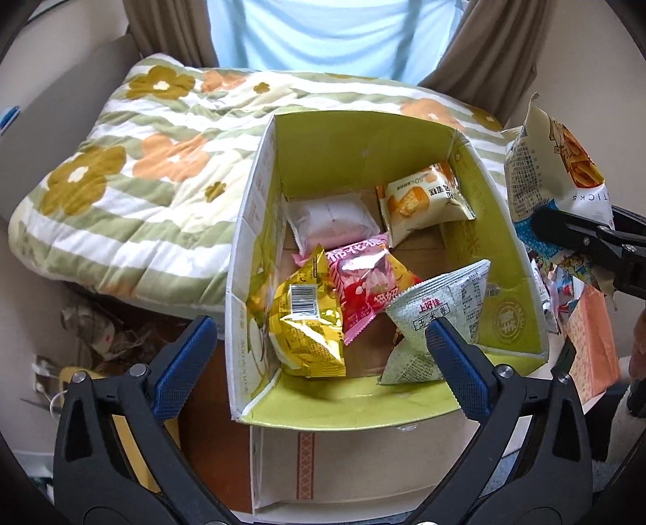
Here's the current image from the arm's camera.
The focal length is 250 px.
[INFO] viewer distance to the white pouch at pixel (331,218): 0.306 metres
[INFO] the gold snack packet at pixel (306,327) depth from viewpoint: 0.203 metres
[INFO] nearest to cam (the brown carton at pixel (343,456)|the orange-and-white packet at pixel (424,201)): The brown carton
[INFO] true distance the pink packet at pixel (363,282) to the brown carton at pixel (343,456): 0.203 metres
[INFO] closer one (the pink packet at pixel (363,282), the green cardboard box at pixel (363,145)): The pink packet
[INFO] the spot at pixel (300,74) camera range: 0.935 metres
